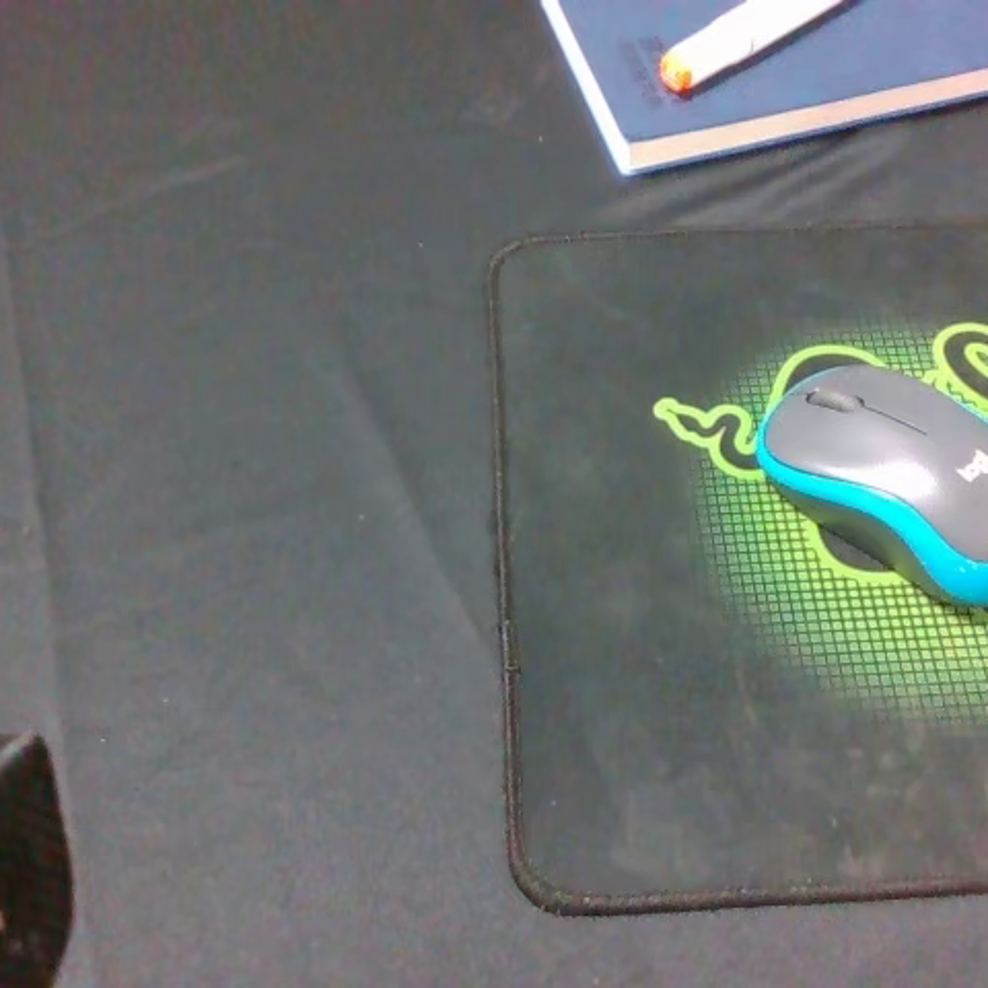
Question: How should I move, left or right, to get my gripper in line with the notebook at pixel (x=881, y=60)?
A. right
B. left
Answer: A.

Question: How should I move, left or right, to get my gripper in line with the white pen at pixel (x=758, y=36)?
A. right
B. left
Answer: A.

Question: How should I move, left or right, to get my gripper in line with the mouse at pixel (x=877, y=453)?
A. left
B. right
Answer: B.

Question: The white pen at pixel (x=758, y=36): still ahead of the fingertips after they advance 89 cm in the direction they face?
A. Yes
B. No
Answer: B.

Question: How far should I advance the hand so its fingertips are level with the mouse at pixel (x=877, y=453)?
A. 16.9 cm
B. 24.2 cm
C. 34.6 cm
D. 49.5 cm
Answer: B.

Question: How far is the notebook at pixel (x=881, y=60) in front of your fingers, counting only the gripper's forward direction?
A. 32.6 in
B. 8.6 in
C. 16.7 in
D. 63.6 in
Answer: C.

